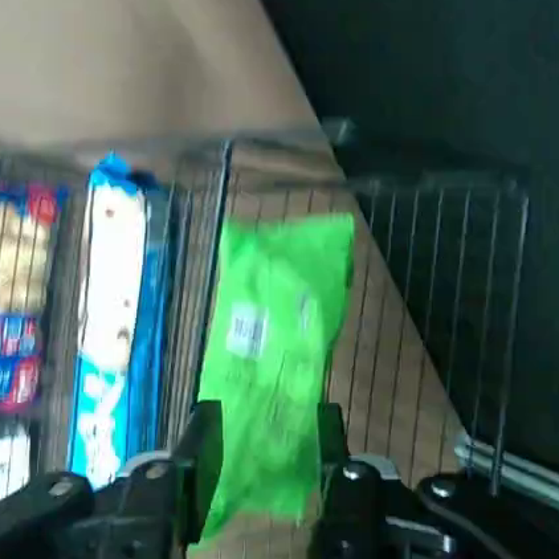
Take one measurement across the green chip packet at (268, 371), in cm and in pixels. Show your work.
True span ≈ 10.8 cm
Edge pixels: (248, 511), (291, 219)
Span in the image = √((291 − 248)² + (511 − 219)²) = 295 px
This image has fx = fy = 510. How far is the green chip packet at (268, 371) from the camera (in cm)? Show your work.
Depth = focal length × true span / span in the image = 510 × 10.8 / 295 = 18.7 cm
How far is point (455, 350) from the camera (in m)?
0.837
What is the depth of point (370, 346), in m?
0.779
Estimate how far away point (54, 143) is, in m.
0.491
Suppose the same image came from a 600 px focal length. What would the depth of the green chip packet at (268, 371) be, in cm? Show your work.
Depth = focal length × true span / span in the image = 600 × 10.8 / 295 = 22.0 cm
